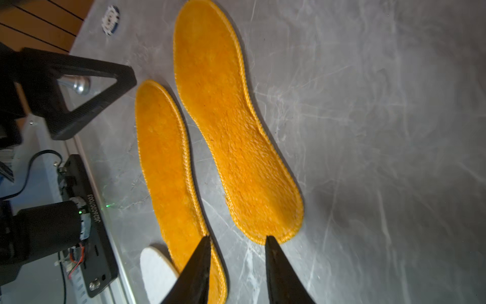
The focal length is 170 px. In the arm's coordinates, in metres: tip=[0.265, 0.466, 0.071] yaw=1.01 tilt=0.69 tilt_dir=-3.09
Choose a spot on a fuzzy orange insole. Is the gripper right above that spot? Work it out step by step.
Fuzzy orange insole: pixel (164, 153)
Where the gripper would land: (264, 220)
Offset right in the picture ≈ -0.113 m
Offset up in the picture ≈ 0.053 m
Picture right, in the arm's axes = (cos(yaw), sin(yaw)) = (cos(1.01), sin(1.01)) = (0.532, 0.847)
Picture up, in the arm's axes = (-sin(yaw), cos(yaw)) = (-0.847, 0.532)
Move = offset right * picture right + offset up * picture up = -0.113 * (0.532, 0.847) + 0.053 * (-0.847, 0.532) = (-0.105, -0.068) m
Target = tip + move = (0.265, 0.466) + (-0.105, -0.068) = (0.160, 0.398) m
Length of the move = sqrt((-0.105)^2 + (-0.068)^2) = 0.125 m
Lined up (within 0.02 m)? 0.125 >= 0.02, so no
